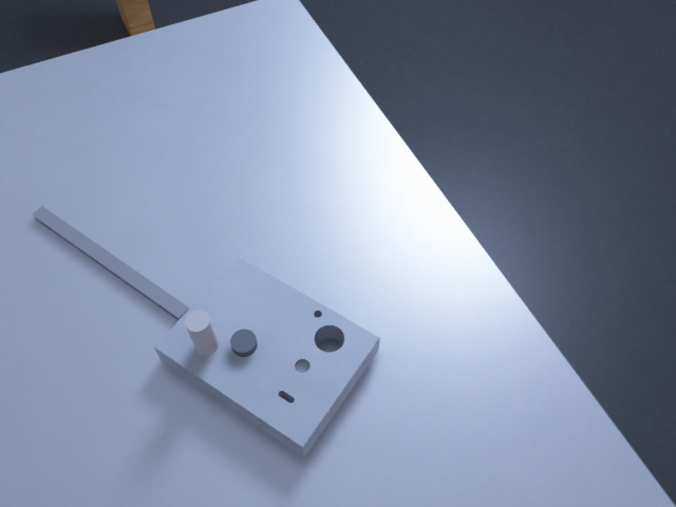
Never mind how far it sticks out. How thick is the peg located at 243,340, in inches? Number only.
0.8
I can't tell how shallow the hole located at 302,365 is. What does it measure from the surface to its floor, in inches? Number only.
0.2
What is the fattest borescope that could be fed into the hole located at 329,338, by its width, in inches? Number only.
1.0
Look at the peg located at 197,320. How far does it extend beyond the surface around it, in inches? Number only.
1.6
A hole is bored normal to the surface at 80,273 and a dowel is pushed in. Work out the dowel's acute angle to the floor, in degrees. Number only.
90
